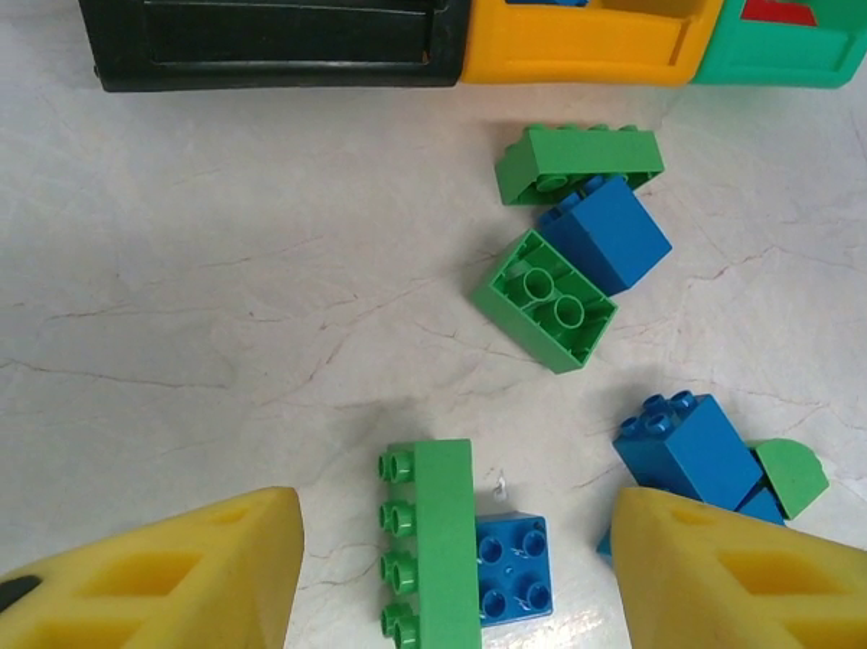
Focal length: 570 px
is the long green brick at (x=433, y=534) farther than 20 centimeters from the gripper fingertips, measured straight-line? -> No.
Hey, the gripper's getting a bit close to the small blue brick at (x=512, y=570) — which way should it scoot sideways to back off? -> left
